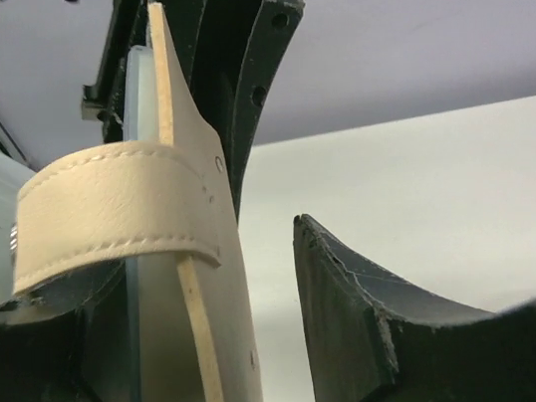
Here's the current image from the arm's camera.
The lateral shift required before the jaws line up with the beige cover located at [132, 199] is 1.7 cm to the left.
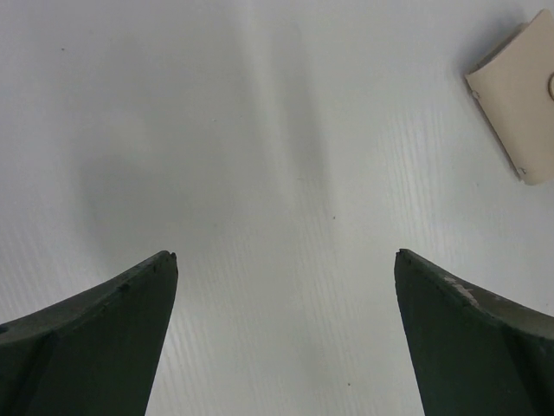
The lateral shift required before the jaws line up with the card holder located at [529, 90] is 17.5 cm to the right.
